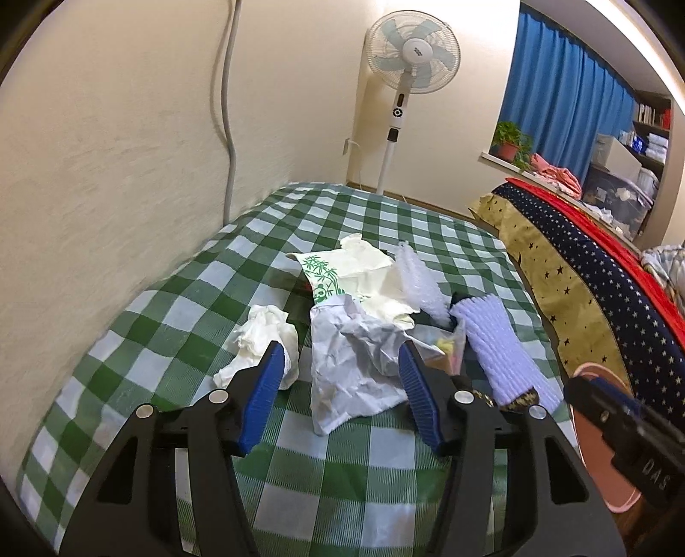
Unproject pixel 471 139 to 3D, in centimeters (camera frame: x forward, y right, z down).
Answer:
(122.8, 74.0, -80.8)

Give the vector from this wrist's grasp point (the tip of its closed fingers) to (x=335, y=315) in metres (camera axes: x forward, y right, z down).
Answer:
(0.027, -0.004, -0.013)

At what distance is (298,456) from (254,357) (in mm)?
70

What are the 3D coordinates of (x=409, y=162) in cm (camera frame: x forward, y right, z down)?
(137.4, 38.0, -67.3)

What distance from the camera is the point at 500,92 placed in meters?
1.02

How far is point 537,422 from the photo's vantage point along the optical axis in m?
0.05

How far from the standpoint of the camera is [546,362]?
8.81 inches

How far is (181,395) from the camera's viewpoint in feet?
0.44

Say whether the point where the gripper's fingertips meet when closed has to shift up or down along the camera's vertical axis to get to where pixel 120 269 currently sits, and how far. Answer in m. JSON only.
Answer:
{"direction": "up", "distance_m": 0.044}

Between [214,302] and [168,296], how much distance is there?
45 mm

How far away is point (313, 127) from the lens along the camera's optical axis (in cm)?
61.8

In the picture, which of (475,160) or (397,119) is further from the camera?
(475,160)

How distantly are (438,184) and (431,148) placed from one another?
219 mm

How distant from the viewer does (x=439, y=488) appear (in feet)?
0.41

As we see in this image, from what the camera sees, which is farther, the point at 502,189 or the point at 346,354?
the point at 502,189

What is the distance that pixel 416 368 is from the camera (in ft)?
0.31

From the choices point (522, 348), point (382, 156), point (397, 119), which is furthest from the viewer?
point (382, 156)

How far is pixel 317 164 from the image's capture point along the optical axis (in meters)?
0.78

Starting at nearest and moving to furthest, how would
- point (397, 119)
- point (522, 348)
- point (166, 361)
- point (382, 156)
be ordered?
point (166, 361)
point (522, 348)
point (397, 119)
point (382, 156)

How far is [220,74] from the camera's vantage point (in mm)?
210

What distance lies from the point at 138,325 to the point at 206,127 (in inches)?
8.82

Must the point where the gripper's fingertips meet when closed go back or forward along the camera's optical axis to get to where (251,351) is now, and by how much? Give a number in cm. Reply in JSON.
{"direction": "forward", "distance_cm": 2.9}

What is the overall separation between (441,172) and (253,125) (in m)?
1.32

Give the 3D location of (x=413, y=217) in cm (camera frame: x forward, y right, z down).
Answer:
(48.5, 13.7, -12.0)

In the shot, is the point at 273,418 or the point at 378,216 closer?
the point at 273,418

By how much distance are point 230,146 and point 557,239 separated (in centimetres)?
76.1

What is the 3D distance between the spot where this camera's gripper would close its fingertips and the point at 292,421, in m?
0.07
